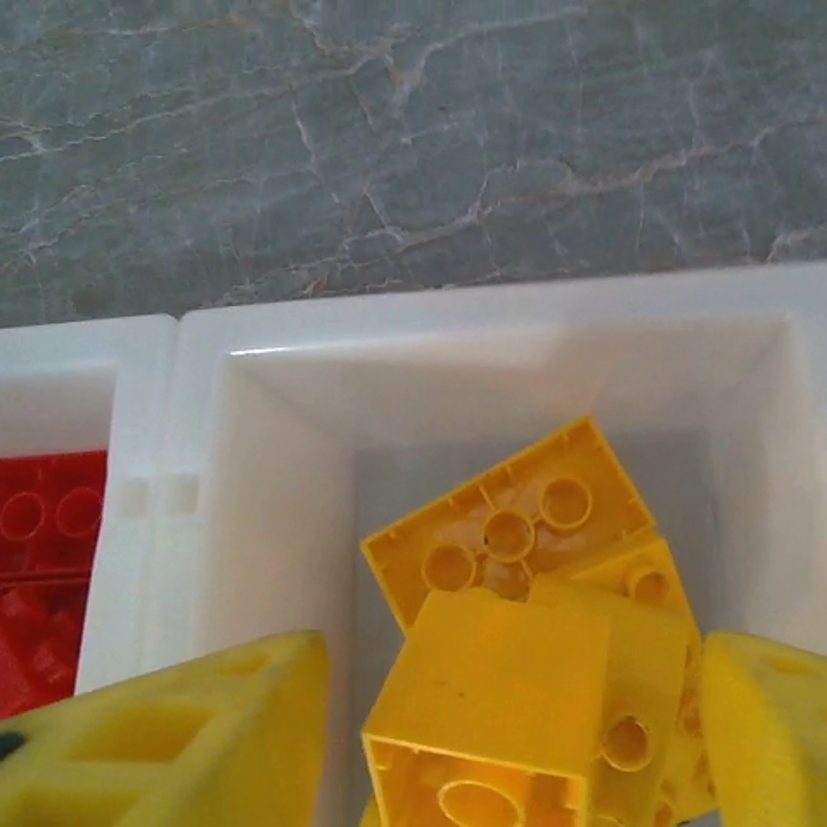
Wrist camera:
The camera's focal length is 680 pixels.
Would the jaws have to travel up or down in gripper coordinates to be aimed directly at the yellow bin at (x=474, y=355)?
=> up
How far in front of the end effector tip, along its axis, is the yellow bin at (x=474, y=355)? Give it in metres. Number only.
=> 0.048
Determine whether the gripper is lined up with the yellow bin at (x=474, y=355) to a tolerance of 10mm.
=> no
